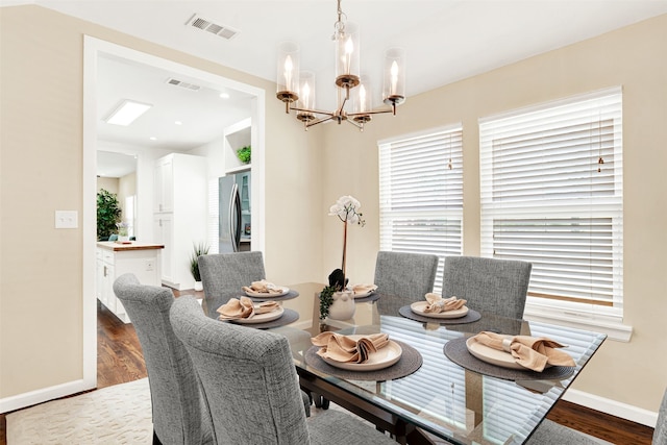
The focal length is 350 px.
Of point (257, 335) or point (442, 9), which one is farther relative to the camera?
point (442, 9)

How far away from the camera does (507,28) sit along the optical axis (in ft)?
7.81

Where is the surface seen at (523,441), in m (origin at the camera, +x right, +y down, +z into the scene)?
(0.40, 0.46, 0.74)

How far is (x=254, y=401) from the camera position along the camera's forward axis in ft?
2.25

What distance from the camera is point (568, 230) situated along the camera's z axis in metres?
2.37

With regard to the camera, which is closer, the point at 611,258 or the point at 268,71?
the point at 611,258

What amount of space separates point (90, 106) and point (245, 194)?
6.89 ft

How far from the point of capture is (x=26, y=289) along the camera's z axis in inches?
89.6

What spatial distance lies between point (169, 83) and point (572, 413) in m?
4.34

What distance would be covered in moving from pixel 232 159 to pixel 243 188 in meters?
0.86

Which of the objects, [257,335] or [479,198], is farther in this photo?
[479,198]

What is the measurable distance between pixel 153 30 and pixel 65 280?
191 cm

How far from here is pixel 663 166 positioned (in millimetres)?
1994

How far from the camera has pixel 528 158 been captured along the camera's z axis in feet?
8.36

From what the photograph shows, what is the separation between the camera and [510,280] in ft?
6.07

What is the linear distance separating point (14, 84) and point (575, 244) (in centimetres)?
375

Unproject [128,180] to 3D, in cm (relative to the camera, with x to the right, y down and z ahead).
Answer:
(-611, -124, 1059)

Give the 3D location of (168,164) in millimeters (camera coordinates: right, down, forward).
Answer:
(-2810, -993, 6035)

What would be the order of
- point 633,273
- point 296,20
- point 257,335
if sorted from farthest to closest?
point 296,20 → point 633,273 → point 257,335

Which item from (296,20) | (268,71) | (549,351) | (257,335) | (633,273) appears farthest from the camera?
(268,71)

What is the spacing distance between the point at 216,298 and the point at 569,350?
1716 mm

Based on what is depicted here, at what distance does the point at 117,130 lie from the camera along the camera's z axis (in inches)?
213

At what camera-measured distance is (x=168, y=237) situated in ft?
19.8
